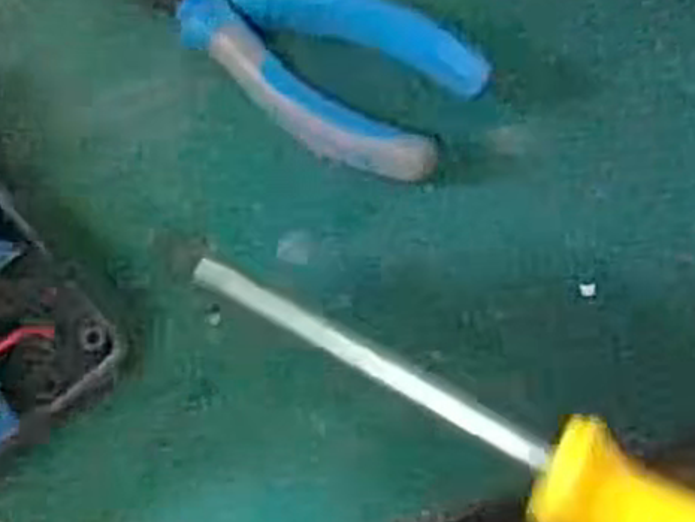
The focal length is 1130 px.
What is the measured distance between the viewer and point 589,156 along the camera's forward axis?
1.095ft

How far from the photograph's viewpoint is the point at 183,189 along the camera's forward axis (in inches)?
12.92

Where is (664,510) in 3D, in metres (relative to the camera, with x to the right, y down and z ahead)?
(0.061, 0.047, 0.231)

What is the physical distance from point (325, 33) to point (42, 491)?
15.3 cm

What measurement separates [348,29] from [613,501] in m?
0.167

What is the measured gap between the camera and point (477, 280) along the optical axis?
31.7 cm

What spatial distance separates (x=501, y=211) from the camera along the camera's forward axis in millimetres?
324

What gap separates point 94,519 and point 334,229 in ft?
0.331

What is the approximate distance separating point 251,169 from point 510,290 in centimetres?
8.2

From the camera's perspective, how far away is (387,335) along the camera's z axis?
310 mm

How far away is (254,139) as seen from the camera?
33.8cm

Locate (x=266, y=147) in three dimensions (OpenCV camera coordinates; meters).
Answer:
(-0.024, -0.034, 0.337)

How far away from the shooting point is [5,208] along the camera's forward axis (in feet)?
0.976

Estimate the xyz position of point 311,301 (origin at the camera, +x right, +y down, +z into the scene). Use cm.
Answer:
(-1.0, 1.1, 31.3)

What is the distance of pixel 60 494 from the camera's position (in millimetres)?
289

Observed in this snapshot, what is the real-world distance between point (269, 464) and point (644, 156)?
14.0 centimetres

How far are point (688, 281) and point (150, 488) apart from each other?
151 millimetres

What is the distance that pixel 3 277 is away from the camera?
0.294 m
